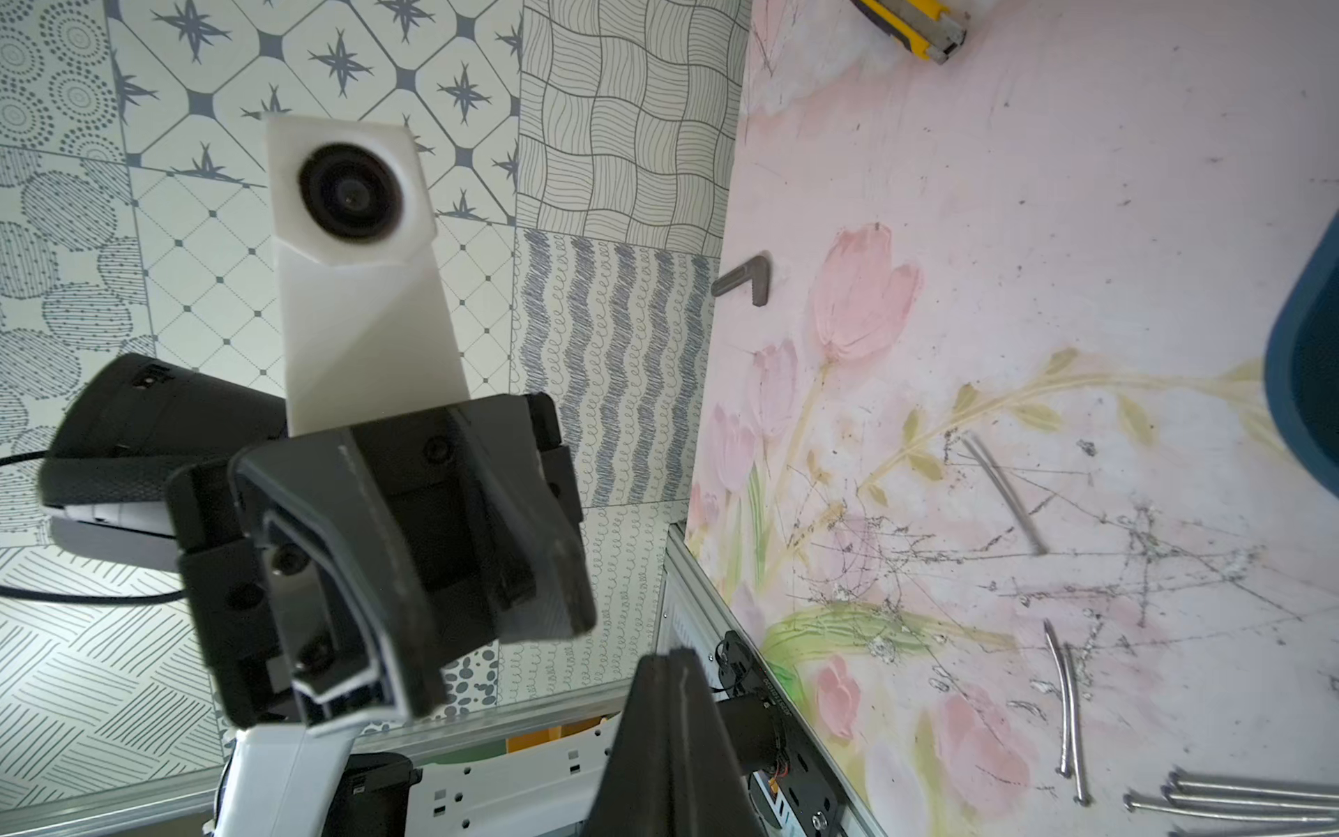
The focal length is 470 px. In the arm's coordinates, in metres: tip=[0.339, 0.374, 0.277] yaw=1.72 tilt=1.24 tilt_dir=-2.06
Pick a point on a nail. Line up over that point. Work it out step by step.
Nail: pixel (1053, 643)
Where the gripper would land: (666, 676)
Gap right in the picture ≈ -0.076 m (measured parallel to the ground, though from here the point appears right of the landing spot)
Gap up in the picture ≈ -0.047 m (measured parallel to the ground, though from here the point appears above the landing spot)
Picture right, in the arm's axes = (cos(yaw), sin(yaw)) = (cos(1.72), sin(1.72)) = (-0.149, 0.989)
Picture up, in the arm's axes = (-sin(yaw), cos(yaw)) = (-0.989, -0.149)
Move = gap right · picture right + gap up · picture up = -0.076 · (-0.149, 0.989) + (-0.047) · (-0.989, -0.149) = (0.058, -0.068) m
Goal = tip + move = (0.339, 0.374) + (0.058, -0.068) = (0.397, 0.306) m
Distance to move = √(0.058² + (-0.068)²) = 0.089 m
Already lined up (within 0.02 m)? 0.089 ≥ 0.02, so no
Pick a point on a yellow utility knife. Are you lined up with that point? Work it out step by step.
Yellow utility knife: pixel (941, 39)
Where the gripper would land: (666, 676)
Gap right in the picture ≈ -0.092 m (measured parallel to the ground, though from here the point appears right of the landing spot)
Gap up in the picture ≈ 0.305 m
Picture right, in the arm's axes = (cos(yaw), sin(yaw)) = (cos(1.72), sin(1.72)) = (-0.149, 0.989)
Picture up, in the arm's axes = (-sin(yaw), cos(yaw)) = (-0.989, -0.149)
Move = gap right · picture right + gap up · picture up = -0.092 · (-0.149, 0.989) + 0.305 · (-0.989, -0.149) = (-0.288, -0.136) m
Goal = tip + move = (0.339, 0.374) + (-0.288, -0.136) = (0.051, 0.238) m
Distance to move = √((-0.288)² + (-0.136)²) = 0.318 m
Lined up (within 0.02 m)? 0.318 ≥ 0.02, so no
